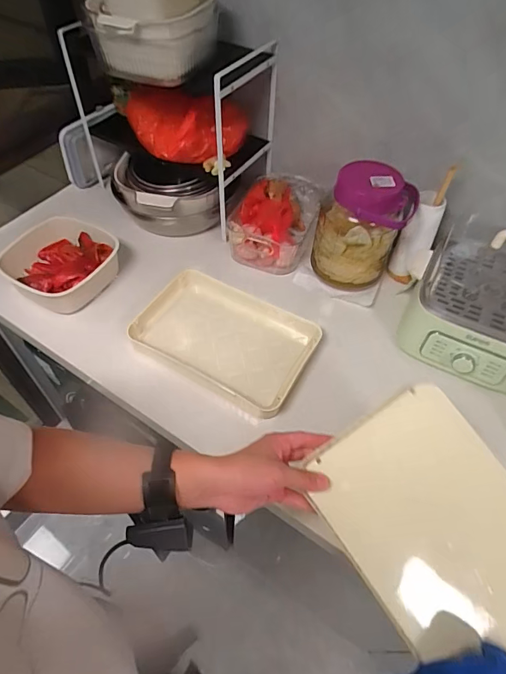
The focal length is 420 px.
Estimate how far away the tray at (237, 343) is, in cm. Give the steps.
Edge pixels: (155, 297), (298, 380)
Actual size ≈ 32.2 cm
Apparent size = √((298 − 155)² + (380 − 297)²) = 165 px
Distance = focal length × actual size ÷ apparent size = 420 × 32.2 ÷ 165 = 82.0 cm
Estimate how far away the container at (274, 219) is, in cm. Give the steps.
Edge pixels: (279, 175), (279, 275)
Actual size ≈ 23.2 cm
Apparent size = 275 − 175 = 100 px
Distance = focal length × actual size ÷ apparent size = 420 × 23.2 ÷ 100 = 97.4 cm
